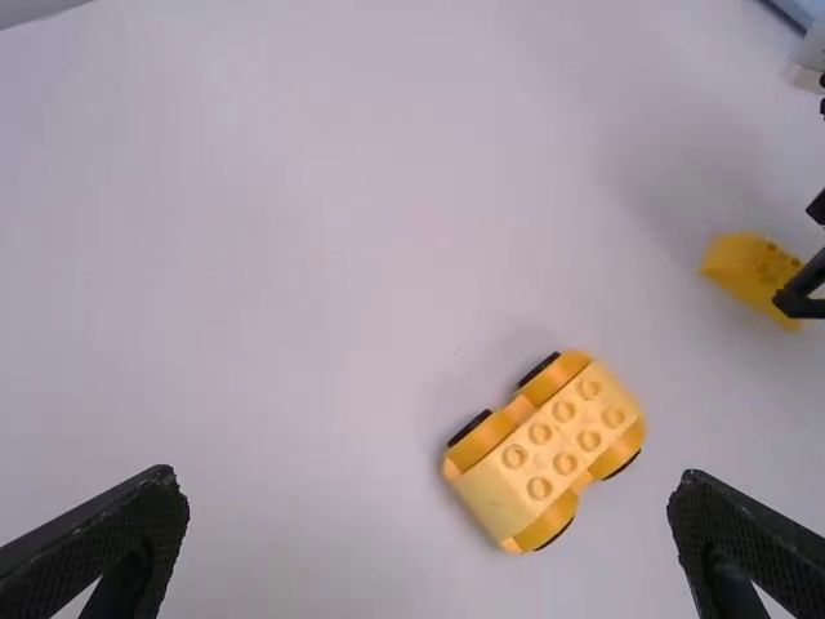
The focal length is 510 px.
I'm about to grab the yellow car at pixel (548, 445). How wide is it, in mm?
51
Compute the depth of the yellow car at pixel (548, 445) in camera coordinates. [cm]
21.5
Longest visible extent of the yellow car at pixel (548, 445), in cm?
8.9
